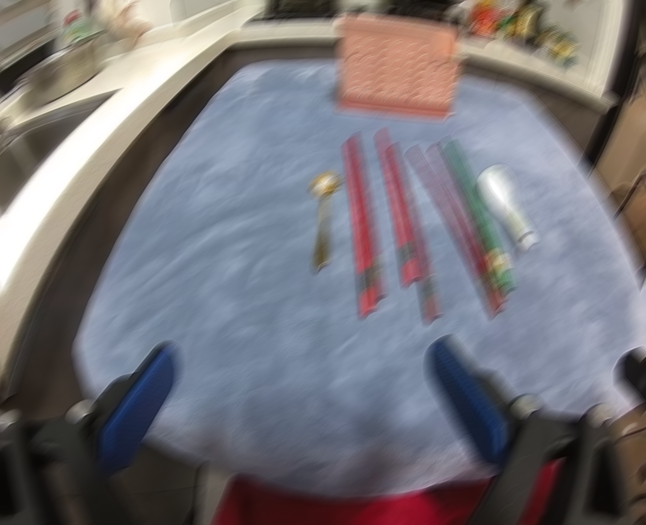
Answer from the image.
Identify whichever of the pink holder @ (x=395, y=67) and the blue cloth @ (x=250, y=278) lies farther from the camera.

The pink holder

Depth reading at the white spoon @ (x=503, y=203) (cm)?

31.4 centimeters

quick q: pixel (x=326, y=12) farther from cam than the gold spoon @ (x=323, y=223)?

Yes

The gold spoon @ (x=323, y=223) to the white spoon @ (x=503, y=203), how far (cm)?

21.6 centimeters

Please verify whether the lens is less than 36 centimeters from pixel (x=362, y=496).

Yes

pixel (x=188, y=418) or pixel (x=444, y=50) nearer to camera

Pixel (x=188, y=418)

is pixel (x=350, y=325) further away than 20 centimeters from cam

Yes

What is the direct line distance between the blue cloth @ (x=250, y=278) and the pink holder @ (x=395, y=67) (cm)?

35.1 centimeters

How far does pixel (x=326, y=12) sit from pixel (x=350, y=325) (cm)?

98.4 centimeters

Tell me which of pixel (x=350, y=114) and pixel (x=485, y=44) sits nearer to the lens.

Pixel (x=350, y=114)

